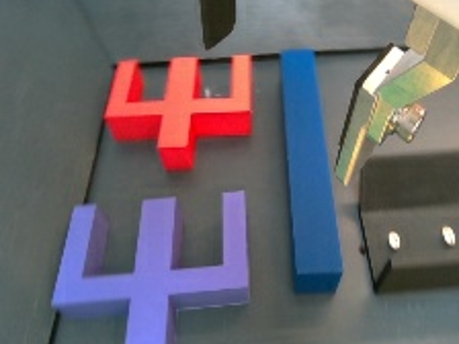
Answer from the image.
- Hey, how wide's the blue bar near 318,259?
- 3.5 centimetres
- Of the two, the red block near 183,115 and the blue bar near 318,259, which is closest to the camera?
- The blue bar
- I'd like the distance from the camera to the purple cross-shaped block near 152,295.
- 25.2 centimetres
